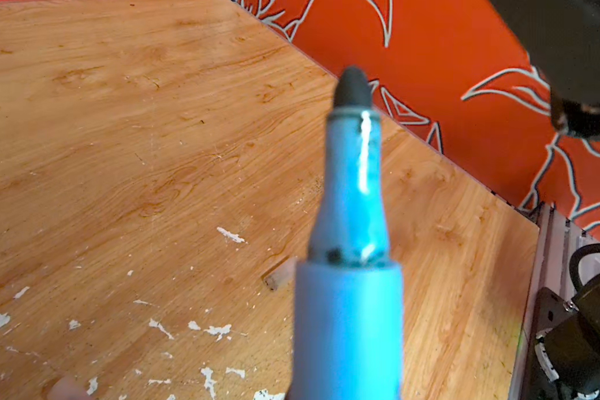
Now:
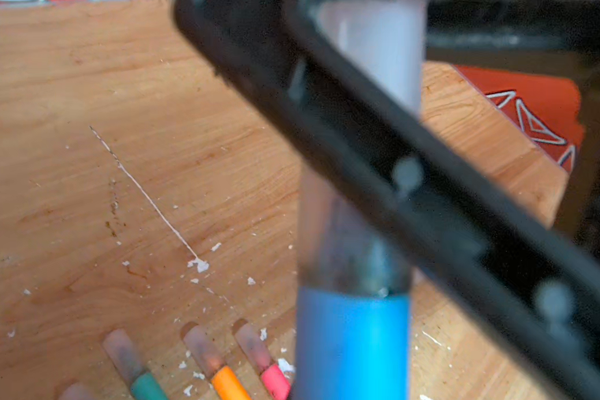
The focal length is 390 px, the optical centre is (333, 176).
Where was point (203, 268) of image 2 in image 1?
[1, 323]
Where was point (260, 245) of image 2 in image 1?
[87, 278]
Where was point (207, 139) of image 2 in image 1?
[9, 166]
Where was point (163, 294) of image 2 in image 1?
out of view
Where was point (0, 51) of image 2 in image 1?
out of view
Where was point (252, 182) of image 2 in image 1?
[75, 207]
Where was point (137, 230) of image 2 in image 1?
out of view
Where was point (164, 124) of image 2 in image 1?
out of view
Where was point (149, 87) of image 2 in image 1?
out of view
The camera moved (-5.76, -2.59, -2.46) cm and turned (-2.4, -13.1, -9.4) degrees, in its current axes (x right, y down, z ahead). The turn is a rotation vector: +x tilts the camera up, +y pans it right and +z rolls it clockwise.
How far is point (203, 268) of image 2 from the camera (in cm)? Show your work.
In image 1: (1, 323)
Lens distortion: small, but non-square pixels can throw off triangulation
Depth ~ 33.3 cm
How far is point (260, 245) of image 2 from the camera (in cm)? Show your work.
In image 1: (87, 278)
Lens distortion: small, but non-square pixels can throw off triangulation
Depth ~ 36.3 cm
